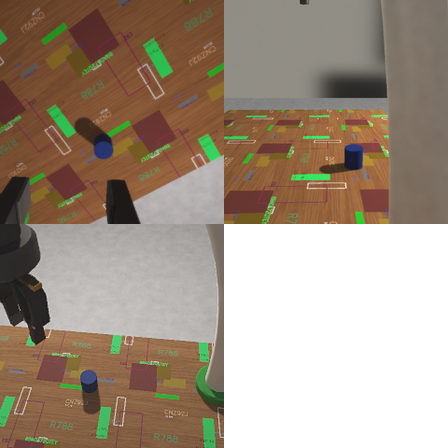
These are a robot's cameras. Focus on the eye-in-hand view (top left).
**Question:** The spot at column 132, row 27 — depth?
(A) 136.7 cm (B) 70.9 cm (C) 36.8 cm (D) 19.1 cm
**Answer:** C

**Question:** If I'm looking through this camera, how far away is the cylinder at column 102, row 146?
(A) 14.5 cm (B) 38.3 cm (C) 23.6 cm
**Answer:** B

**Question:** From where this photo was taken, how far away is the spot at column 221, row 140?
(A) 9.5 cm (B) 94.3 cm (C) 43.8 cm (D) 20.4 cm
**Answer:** C

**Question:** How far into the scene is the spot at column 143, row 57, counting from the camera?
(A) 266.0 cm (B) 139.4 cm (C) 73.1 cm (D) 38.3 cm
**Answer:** D

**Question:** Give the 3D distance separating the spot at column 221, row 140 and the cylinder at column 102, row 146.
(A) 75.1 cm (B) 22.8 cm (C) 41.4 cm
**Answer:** B

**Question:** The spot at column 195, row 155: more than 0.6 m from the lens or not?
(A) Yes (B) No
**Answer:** B

